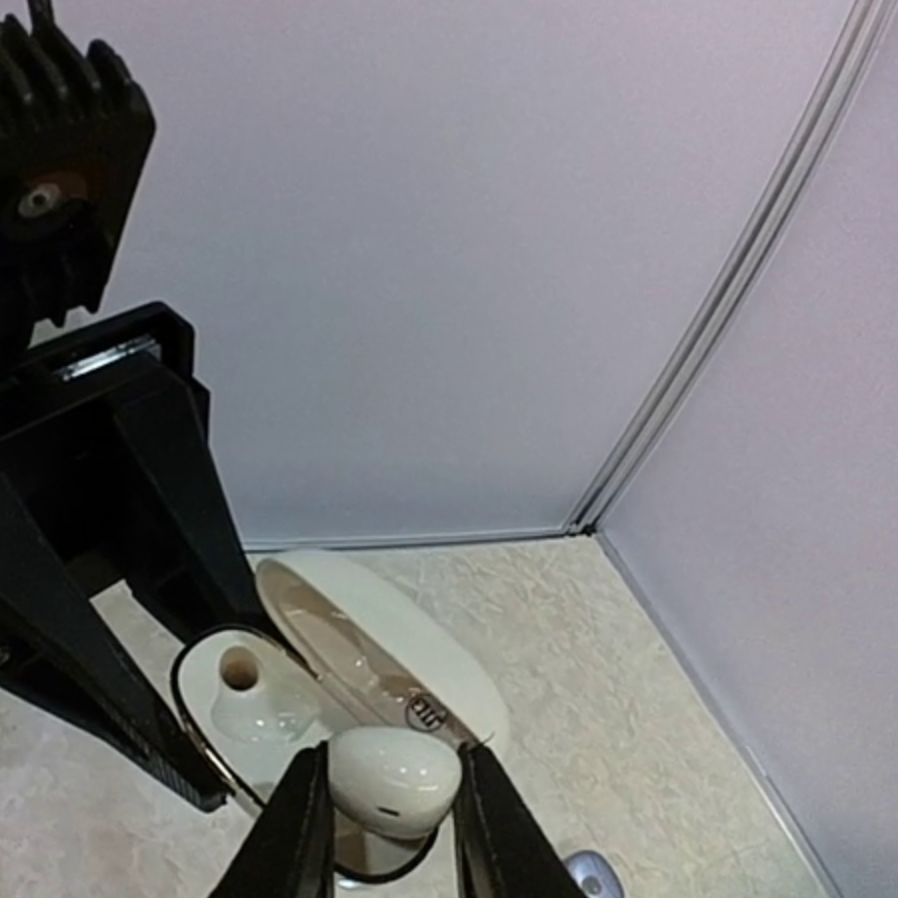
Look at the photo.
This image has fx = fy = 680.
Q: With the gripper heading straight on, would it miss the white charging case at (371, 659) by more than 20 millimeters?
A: No.
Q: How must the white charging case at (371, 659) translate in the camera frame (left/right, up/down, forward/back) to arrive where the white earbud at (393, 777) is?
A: 3 millimeters right, 8 millimeters down, 24 millimeters back.
